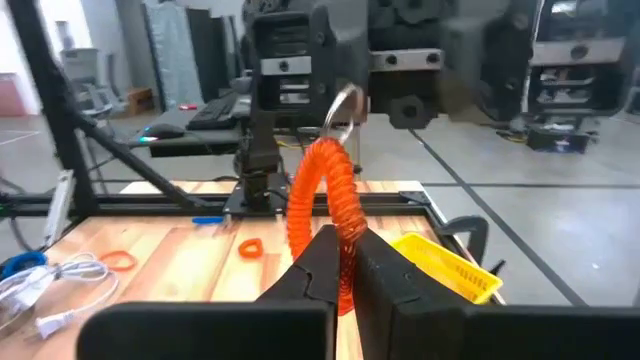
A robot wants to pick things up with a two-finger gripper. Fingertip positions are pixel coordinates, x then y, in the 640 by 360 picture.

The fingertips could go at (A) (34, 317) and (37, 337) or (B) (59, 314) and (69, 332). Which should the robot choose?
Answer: B

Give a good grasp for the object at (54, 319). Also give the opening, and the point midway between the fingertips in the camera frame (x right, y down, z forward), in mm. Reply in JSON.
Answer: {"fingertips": [[23, 337], [86, 316]], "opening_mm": 64, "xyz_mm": [-338, 188, 417]}

